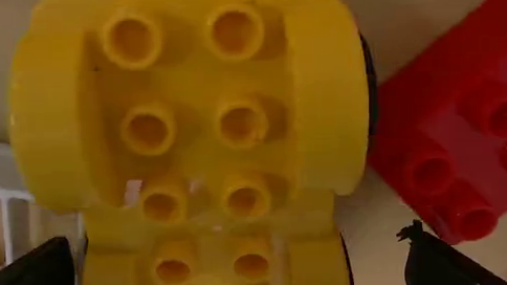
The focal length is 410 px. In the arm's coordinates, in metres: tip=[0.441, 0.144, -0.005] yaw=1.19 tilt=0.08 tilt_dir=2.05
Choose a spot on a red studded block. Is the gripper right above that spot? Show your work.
Red studded block: at (491, 110)
Spot straight below the gripper: (241, 257)
Error right in the image ≈ 0.045 m
Error up in the image ≈ 0.039 m
Image right, in the arm's axes = (cos(yaw), sin(yaw)) = (cos(1.19), sin(1.19)) = (0.372, 0.928)
Image up, in the arm's axes = (-sin(yaw), cos(yaw)) = (-0.928, 0.372)
Move = error right · image right + error up · image up = 0.045 · (0.372, 0.928) + 0.039 · (-0.928, 0.372) = (-0.019, 0.056) m
Goal = tip + move = (0.441, 0.144) + (-0.019, 0.056) = (0.422, 0.200) m
Length of the move = √((-0.019)² + 0.056²) = 0.059 m
Lined up (within 0.02 m)? 0.059 ≥ 0.02, so no
